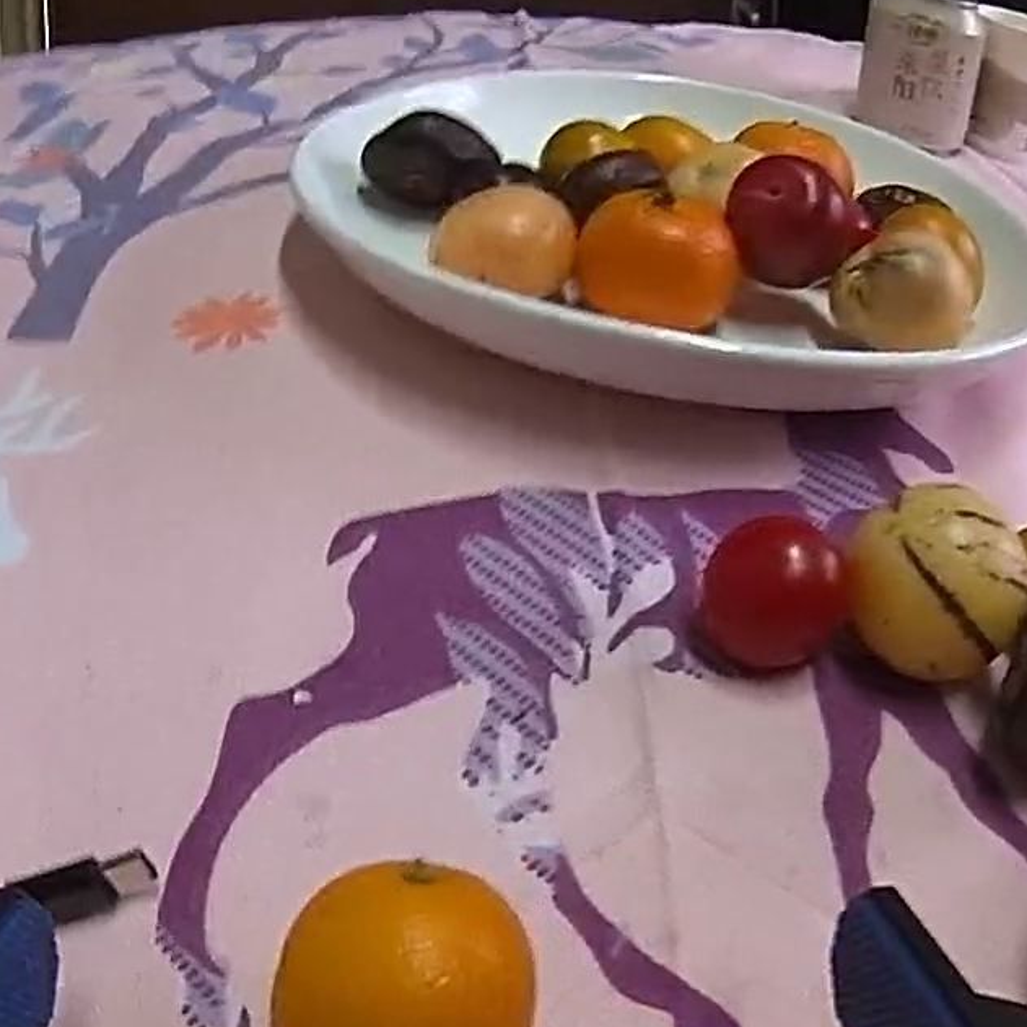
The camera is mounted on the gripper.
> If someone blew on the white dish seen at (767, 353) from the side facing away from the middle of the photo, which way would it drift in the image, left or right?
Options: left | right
left
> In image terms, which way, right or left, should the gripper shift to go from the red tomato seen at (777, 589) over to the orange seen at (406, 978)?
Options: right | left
left
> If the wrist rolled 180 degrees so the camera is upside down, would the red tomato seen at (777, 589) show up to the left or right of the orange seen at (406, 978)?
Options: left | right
left
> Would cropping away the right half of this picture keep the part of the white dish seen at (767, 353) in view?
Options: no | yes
no
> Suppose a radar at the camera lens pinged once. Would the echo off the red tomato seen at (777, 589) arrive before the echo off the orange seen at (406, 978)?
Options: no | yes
no
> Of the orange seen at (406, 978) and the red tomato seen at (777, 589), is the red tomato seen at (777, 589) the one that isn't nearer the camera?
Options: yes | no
yes
